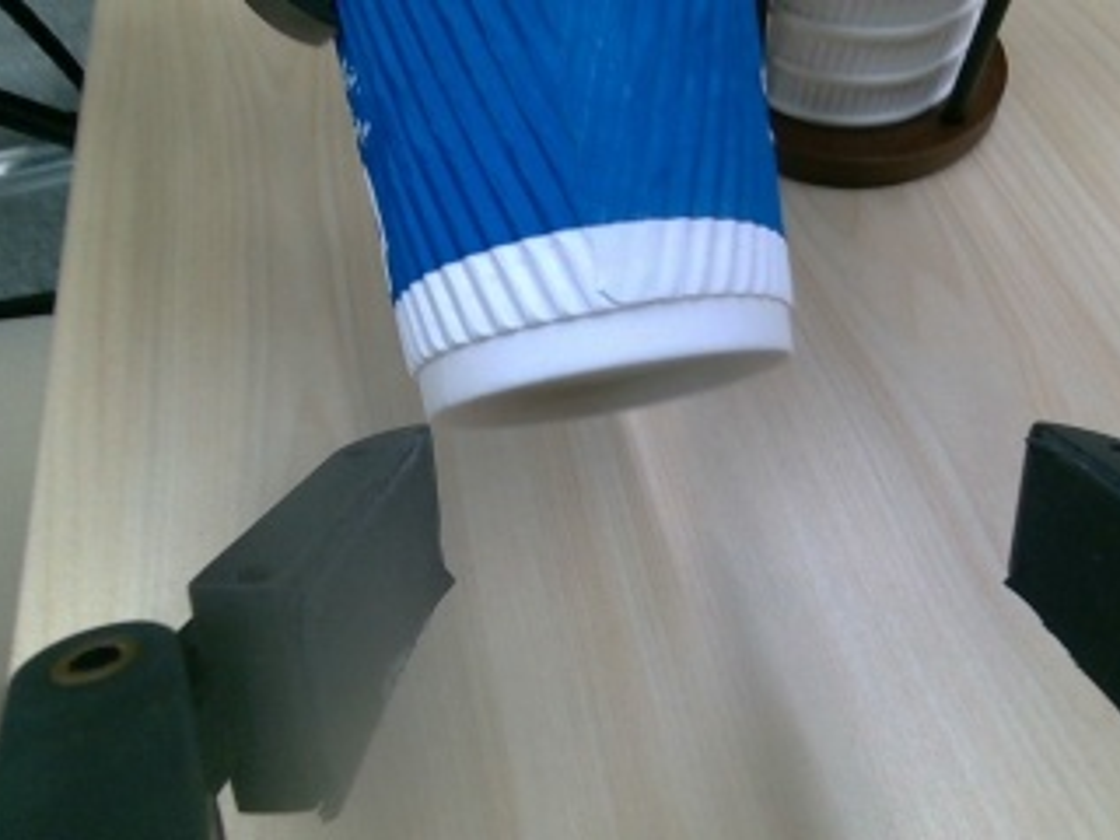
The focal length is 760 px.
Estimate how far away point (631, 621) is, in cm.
17.9
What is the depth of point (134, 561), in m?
0.19
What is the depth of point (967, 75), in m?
0.23
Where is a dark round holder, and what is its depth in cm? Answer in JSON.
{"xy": [887, 155], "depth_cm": 23.5}
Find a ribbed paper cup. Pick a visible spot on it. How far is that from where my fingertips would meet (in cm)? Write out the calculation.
Where the fingertips would meet: at (720, 463), depth: about 11.2 cm
Ribbed paper cup: at (561, 113), depth: about 9.3 cm
Forward = object depth - fingertip depth = 9.3 - 11.2 = -1.9 cm
Right of the fingertips: about -2.1 cm
Down from the fingertips: about -4.4 cm
Distance = sqrt(forward^2 + right^2 + down^2) = sqrt((-1.9)^2 + (-2.1)^2 + (-4.4)^2) = 5.2 cm
